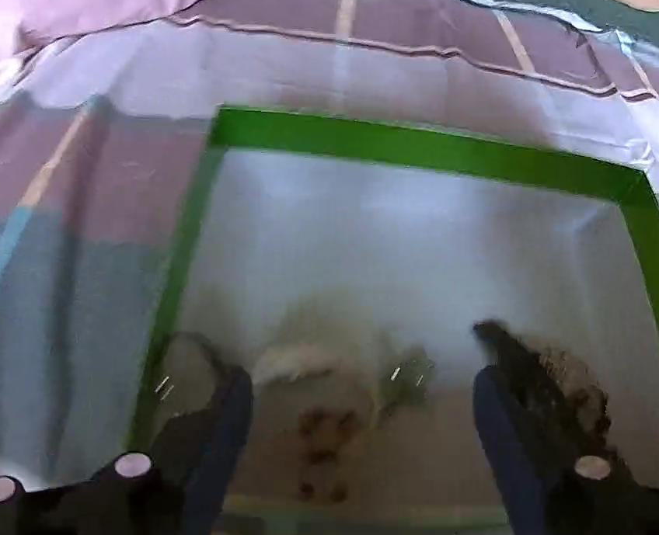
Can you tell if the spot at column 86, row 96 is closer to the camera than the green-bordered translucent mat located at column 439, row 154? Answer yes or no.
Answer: No.
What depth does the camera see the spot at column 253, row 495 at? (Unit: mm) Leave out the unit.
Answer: 209
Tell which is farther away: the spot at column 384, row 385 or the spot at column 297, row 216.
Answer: spot at column 297, row 216
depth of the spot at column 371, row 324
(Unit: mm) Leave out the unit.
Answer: 277
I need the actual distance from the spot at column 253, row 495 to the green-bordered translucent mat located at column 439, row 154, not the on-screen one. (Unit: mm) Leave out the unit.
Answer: 216
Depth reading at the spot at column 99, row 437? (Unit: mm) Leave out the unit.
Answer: 223
